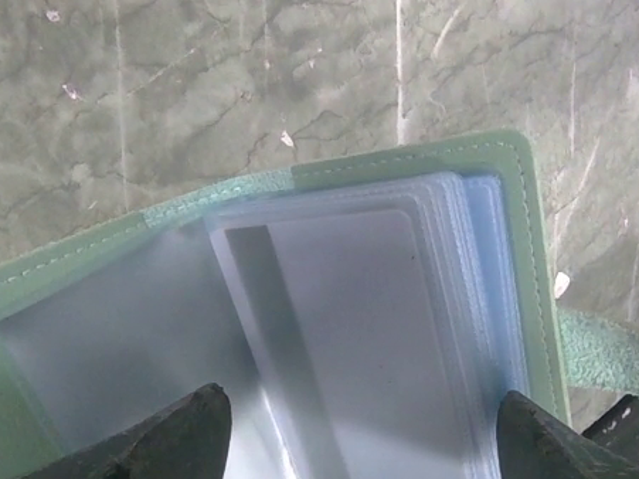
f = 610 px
Give the lateral move that would center the gripper on the wallet at [332, 286].

left 0.007 m

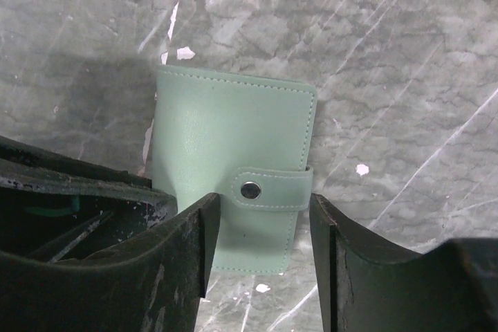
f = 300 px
Give the lateral move that would center the gripper on the sage-green card holder at [234, 119].

left 0.014 m

